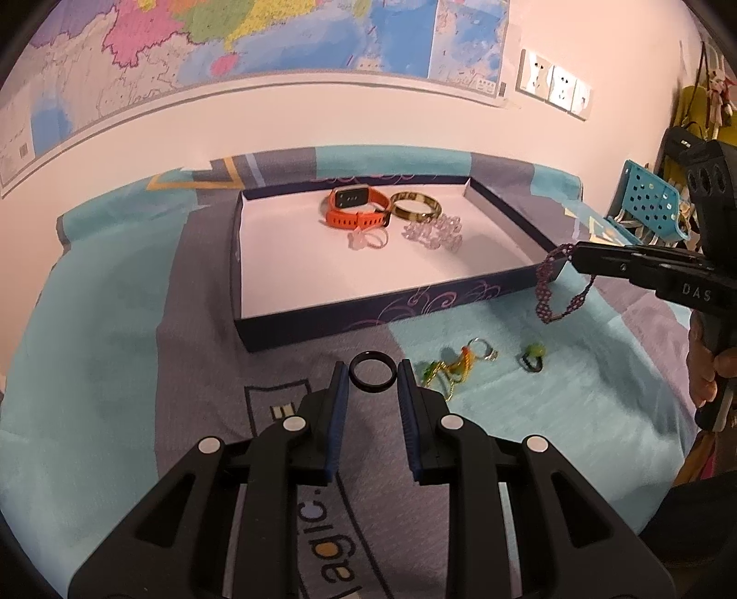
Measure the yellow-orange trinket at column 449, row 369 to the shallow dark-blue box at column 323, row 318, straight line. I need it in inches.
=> 3.3 inches.
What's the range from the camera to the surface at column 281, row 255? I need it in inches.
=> 9.3 inches.
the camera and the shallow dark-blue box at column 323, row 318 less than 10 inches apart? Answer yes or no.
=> Yes.
